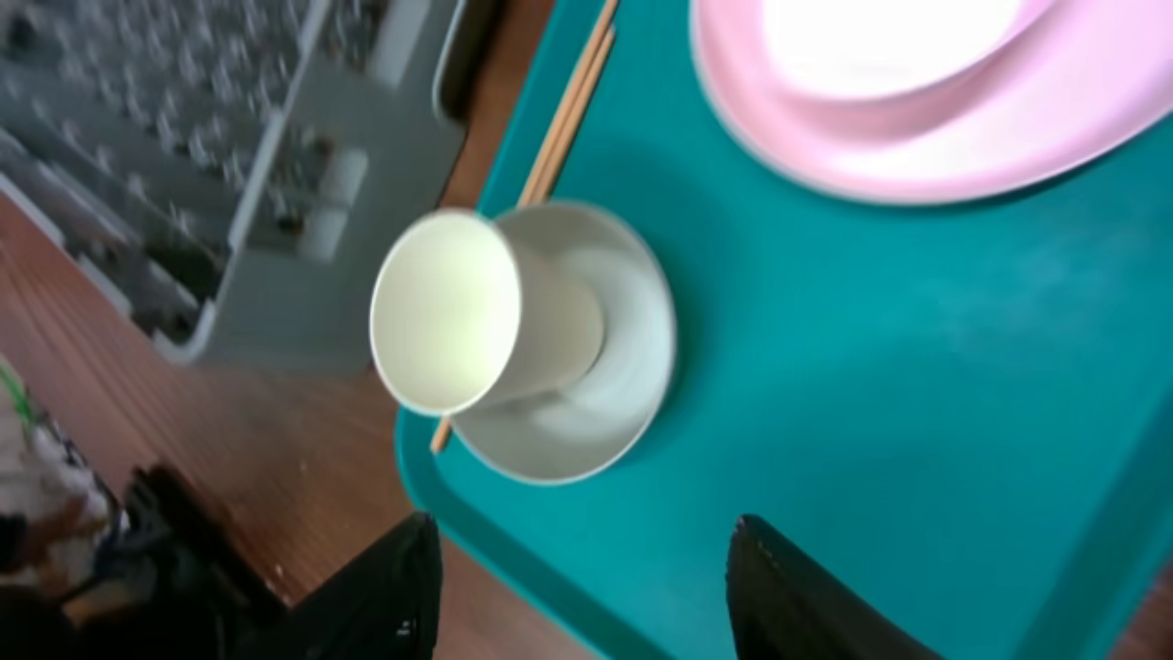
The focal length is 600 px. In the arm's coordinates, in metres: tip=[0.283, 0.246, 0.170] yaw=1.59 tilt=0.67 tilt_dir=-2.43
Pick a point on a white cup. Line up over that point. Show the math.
White cup: at (486, 321)
Going straight down, the gripper lands at: (768, 436)
Error right in the image ~ -0.084 m
Error up in the image ~ 0.045 m
Image right, in the arm's axes = (cos(yaw), sin(yaw)) = (cos(1.59), sin(1.59)) = (-0.019, 1.000)
Image up, in the arm's axes = (-sin(yaw), cos(yaw)) = (-1.000, -0.019)
Move = error right * image right + error up * image up = -0.084 * (-0.019, 1.000) + 0.045 * (-1.000, -0.019) = (-0.043, -0.085) m
New position = tip + move = (0.283, 0.246) + (-0.043, -0.085) = (0.240, 0.161) m
Length of the move = sqrt((-0.043)**2 + (-0.085)**2) = 0.095 m
Lined up to begin with (within 0.02 m)? 0.095 >= 0.02, so no
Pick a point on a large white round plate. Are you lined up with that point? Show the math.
Large white round plate: at (547, 439)
Going straight down, the gripper lands at: (768, 436)
Error right in the image ~ -0.099 m
Error up in the image ~ -0.006 m
Image right, in the arm's axes = (cos(yaw), sin(yaw)) = (cos(1.59), sin(1.59)) = (-0.019, 1.000)
Image up, in the arm's axes = (-sin(yaw), cos(yaw)) = (-1.000, -0.019)
Move = error right * image right + error up * image up = -0.099 * (-0.019, 1.000) + (-0.006) * (-1.000, -0.019) = (0.008, -0.099) m
New position = tip + move = (0.283, 0.246) + (0.008, -0.099) = (0.291, 0.147) m
Length of the move = sqrt(0.008**2 + (-0.099)**2) = 0.099 m
Lined up (within 0.02 m)? 0.099 >= 0.02, so no
